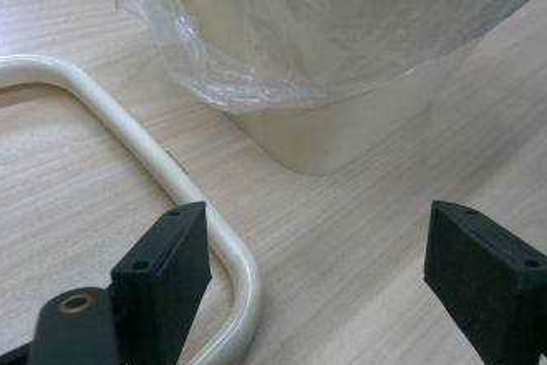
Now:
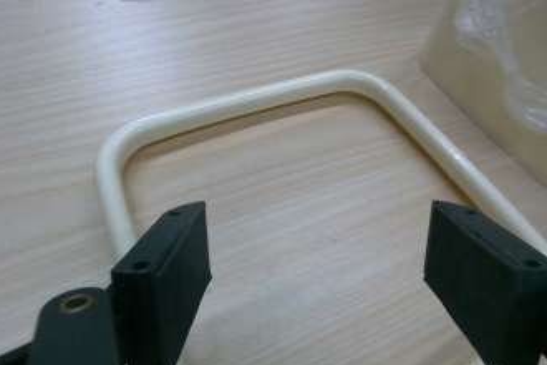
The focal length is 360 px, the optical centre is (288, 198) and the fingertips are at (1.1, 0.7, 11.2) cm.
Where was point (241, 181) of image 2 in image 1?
out of view
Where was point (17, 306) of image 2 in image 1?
out of view
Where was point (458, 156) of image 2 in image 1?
[156, 152]
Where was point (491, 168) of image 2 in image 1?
[222, 155]
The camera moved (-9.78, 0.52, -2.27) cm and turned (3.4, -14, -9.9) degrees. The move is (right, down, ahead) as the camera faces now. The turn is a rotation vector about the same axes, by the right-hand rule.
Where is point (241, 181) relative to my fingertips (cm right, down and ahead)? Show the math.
Same point in image 1: out of view, so can't triangulate
Depth by eye ~ 16.8 cm
Right of the camera = (x - centre x) * depth / focal length = (241 - 288) * 16.8 / 360 = -2.2 cm
Down from the camera = (y - centre y) * depth / focal length = (181 - 198) * 16.8 / 360 = -0.8 cm
Offset = (right, down, depth) - fingertips = (-2.2, -0.8, 16.8) - (1.1, 0.7, 11.2) = (-3.3, -1.5, 5.6) cm
Would the fingertips close on that exact spot? no
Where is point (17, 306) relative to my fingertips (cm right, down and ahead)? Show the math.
Same point in image 1: out of view, so can't triangulate
Depth by eye ~ 12.2 cm
Right of the camera = (x - centre x) * depth / focal length = (17 - 288) * 12.2 / 360 = -9.2 cm
Down from the camera = (y - centre y) * depth / focal length = (306 - 198) * 12.2 / 360 = 3.7 cm
Offset = (right, down, depth) - fingertips = (-9.2, 3.7, 12.2) - (1.1, 0.7, 11.2) = (-10.3, 3.0, 1.0) cm
Would the fingertips close on that exact spot? no
